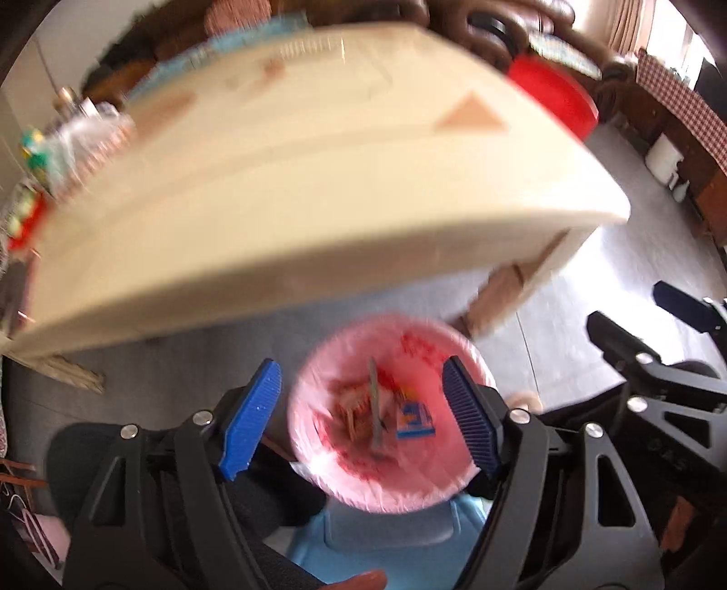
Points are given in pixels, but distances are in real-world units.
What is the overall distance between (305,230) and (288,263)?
0.025 meters

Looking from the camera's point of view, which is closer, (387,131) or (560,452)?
(560,452)

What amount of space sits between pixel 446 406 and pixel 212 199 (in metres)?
0.428

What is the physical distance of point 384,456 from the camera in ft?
1.379

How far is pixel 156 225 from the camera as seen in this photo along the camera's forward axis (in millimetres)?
204

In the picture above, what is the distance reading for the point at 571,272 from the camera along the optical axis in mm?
684

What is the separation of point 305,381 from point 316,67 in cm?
48.0

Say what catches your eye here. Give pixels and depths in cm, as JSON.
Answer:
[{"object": "cream table", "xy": [318, 190], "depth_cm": 20.5}, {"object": "blue-and-white carton", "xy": [415, 420], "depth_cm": 43.4}, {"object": "pink bag", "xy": [318, 458], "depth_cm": 30.4}]

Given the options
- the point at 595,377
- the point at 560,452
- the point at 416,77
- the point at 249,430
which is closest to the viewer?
the point at 560,452

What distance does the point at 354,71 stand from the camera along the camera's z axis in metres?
0.324

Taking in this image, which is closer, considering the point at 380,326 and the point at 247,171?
the point at 247,171

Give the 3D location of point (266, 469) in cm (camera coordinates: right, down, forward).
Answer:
(-14.6, 26.5, 33.8)

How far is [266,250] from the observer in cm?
18.4

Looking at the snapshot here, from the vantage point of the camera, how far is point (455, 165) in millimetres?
215

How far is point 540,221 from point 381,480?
38.8 centimetres

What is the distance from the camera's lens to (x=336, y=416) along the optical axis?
44.9cm

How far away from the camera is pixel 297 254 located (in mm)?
186

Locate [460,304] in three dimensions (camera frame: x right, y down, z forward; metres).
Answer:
(0.236, 0.029, 0.661)
